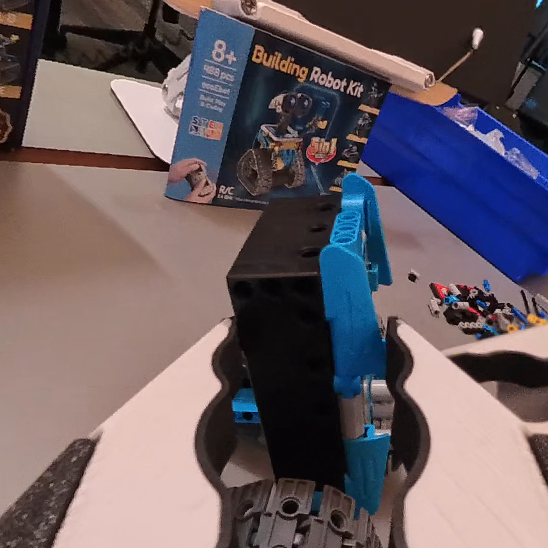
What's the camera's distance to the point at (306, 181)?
The point at (306, 181) sits about 48.6 cm away.
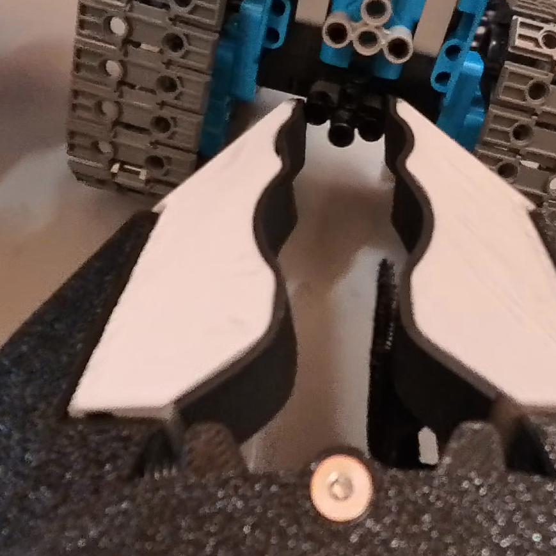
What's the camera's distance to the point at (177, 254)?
The point at (177, 254) sits about 8.9 cm away.
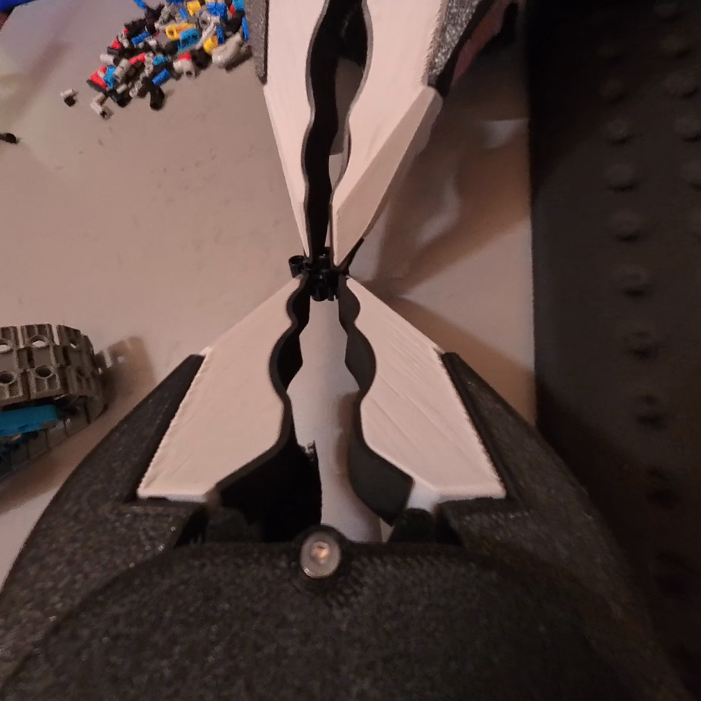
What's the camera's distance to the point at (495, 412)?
The point at (495, 412) sits about 8.3 cm away.
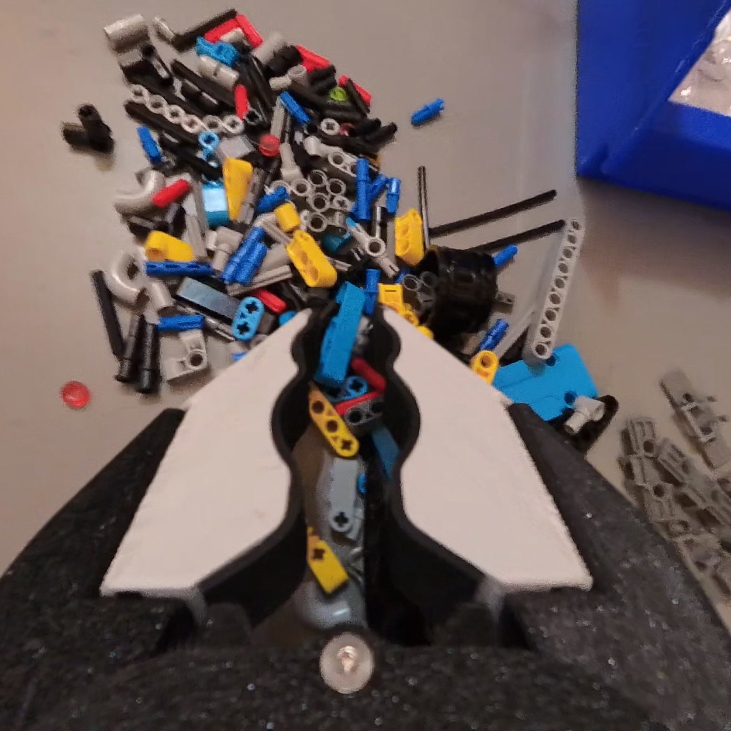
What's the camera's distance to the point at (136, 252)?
The point at (136, 252) sits about 16.4 cm away.
